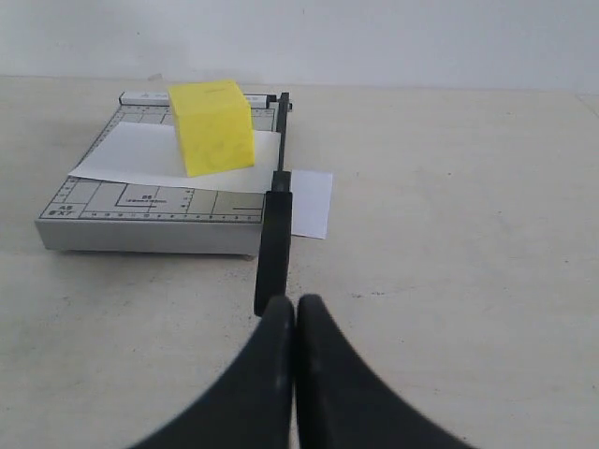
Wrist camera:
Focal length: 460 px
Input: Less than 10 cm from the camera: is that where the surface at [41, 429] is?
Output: no
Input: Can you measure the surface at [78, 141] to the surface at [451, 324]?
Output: 437 mm
